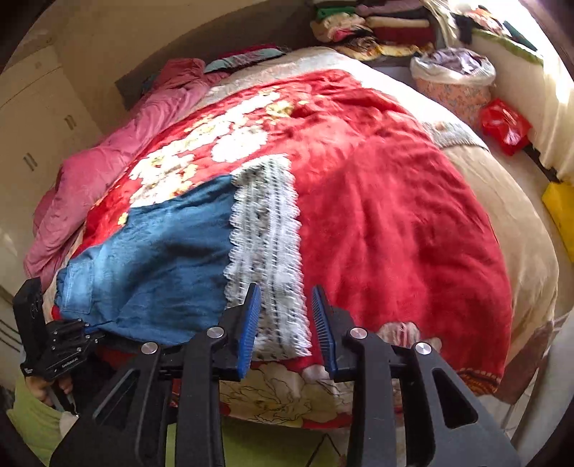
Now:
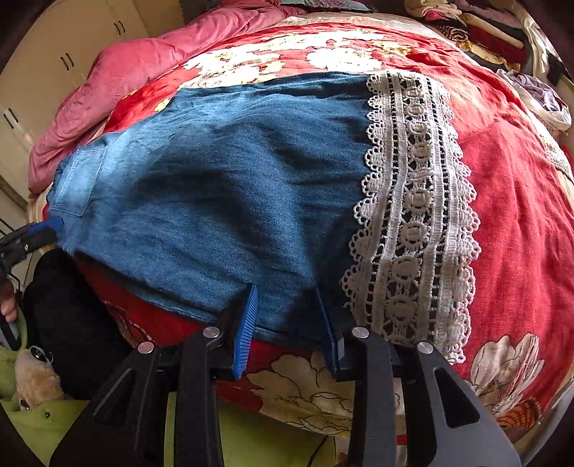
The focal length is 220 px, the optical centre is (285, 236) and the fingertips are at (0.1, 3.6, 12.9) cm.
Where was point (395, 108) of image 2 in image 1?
[248, 196]
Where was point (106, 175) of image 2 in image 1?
[99, 283]
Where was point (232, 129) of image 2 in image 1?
[165, 244]
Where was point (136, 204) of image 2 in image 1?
[124, 301]
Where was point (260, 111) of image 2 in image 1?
[176, 228]
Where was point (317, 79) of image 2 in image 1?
[208, 187]
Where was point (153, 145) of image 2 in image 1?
[124, 259]
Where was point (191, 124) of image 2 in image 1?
[143, 243]
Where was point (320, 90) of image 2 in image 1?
[208, 198]
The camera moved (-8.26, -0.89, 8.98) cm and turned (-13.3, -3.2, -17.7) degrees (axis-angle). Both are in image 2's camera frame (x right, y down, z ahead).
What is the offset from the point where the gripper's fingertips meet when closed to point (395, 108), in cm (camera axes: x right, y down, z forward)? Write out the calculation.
In image 1: (248, 196)
Lens distortion: too large to triangulate
Depth by eye: about 12.5 cm
Right of the camera: about 8.0 cm
Down from the camera: about -9.2 cm
From the fingertips = (right, down, depth) - fingertips = (8.0, -9.2, 12.5) - (0.1, 3.6, 12.9) = (7.9, -12.8, -0.4) cm
Between the fingers? no
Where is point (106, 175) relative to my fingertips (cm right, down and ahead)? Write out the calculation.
In image 1: (99, 283)
Lens distortion: too large to triangulate
Depth by eye: about 19.1 cm
Right of the camera: about -21.3 cm
Down from the camera: about -7.3 cm
From the fingertips = (right, down, depth) - fingertips = (-21.3, -7.3, 19.1) - (0.1, 3.6, 12.9) = (-21.4, -10.9, 6.2) cm
Between the fingers? no
